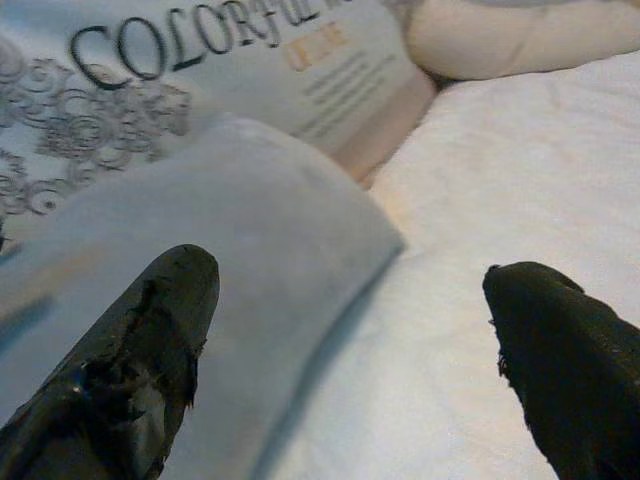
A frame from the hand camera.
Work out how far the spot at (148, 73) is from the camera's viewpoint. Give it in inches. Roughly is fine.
Roughly 15 in from the viewpoint.
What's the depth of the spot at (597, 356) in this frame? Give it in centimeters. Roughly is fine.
6 cm, roughly.
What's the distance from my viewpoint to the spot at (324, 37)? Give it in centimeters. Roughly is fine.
It's about 62 cm away.
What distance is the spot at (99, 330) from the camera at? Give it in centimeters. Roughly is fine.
I'd say 7 cm.
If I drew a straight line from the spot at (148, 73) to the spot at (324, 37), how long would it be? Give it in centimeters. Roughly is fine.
~32 cm
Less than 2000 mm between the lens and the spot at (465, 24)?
Yes
